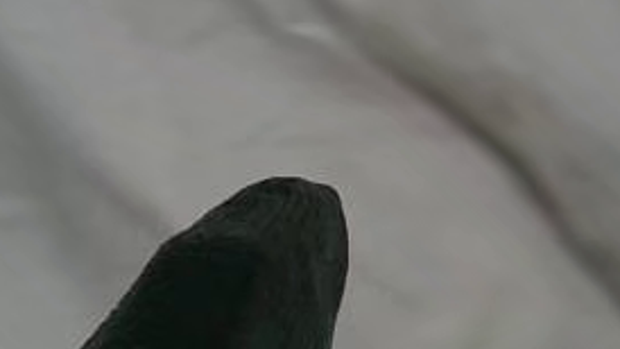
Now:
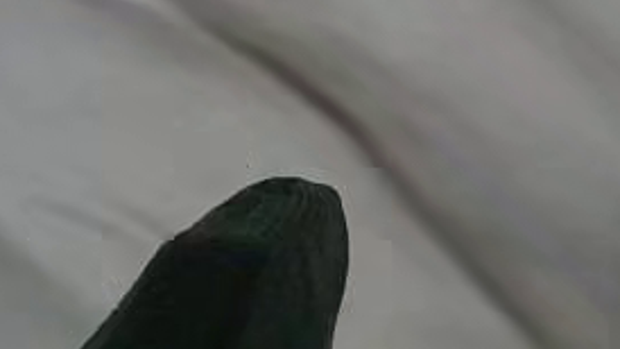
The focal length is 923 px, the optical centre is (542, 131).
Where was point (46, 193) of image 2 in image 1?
hidden
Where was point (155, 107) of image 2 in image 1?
[326, 134]
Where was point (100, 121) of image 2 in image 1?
[277, 146]
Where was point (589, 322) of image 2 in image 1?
out of view
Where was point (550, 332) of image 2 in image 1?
out of view
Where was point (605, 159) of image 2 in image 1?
out of view
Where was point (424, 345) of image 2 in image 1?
out of view
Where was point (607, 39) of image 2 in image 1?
out of view
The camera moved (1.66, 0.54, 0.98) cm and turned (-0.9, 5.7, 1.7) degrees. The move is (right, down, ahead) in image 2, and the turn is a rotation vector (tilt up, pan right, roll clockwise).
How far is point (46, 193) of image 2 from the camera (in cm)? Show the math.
Same point in image 1: hidden, so can't triangulate
Estimated depth: about 23.6 cm
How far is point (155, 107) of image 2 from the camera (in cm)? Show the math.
Same point in image 1: (326, 134)
Lens distortion: small
With the camera's turn undone = (326, 134) rotated by (0.9, -5.7, -1.7) degrees = (226, 127)
Shift in x = 226 - 155 = 71 px
Pixels from centre = 226 - 542 = -316 px
Depth = (focal length * move right - pixels from centre * move ahead) / shift = (923 * 1.66 - (-316) * 0.98) / 71 = (1532.18 - (-309.68)) / 71 = 1841.86 / 71 = 25.9 cm
